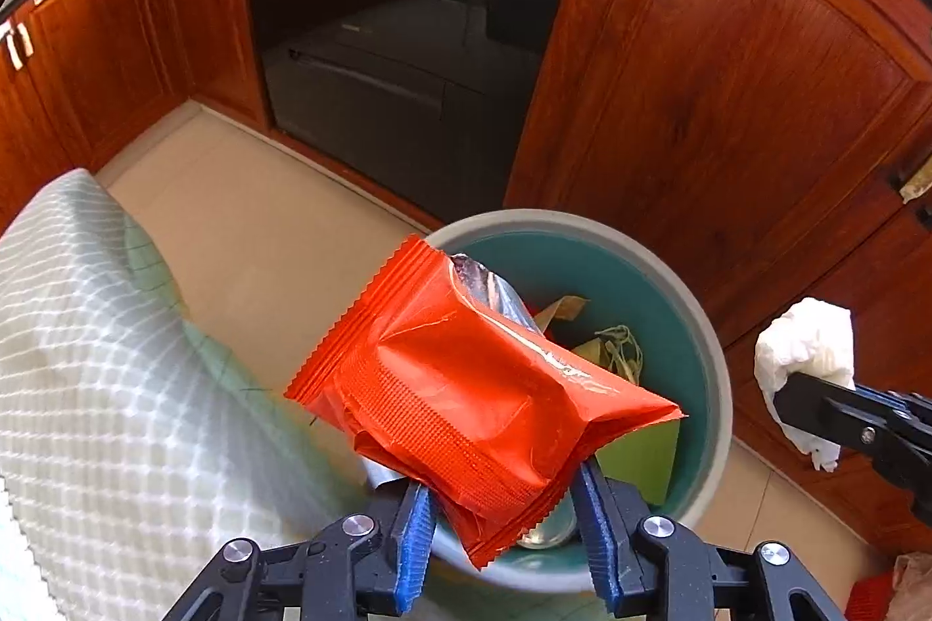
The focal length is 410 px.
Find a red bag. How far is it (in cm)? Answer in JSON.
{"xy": [443, 390], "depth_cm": 9.2}
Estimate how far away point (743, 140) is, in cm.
28.2
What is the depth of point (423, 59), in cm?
39.5
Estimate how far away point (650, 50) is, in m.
0.266
